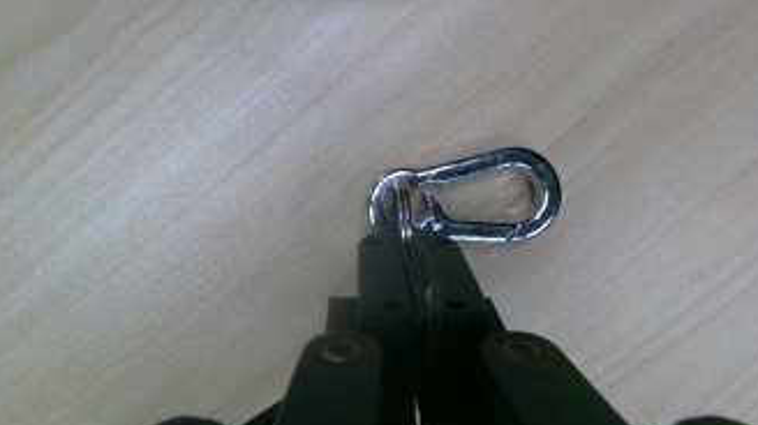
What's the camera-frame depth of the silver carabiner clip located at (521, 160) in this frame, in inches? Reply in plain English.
Measured from the camera, the silver carabiner clip located at (521, 160) is 4.9 in away.

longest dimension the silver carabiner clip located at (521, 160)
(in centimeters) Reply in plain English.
The longest measurement of the silver carabiner clip located at (521, 160) is around 4.8 cm.

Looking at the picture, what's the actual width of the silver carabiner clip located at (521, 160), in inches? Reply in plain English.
Measured across, the silver carabiner clip located at (521, 160) comes to 0.8 in.

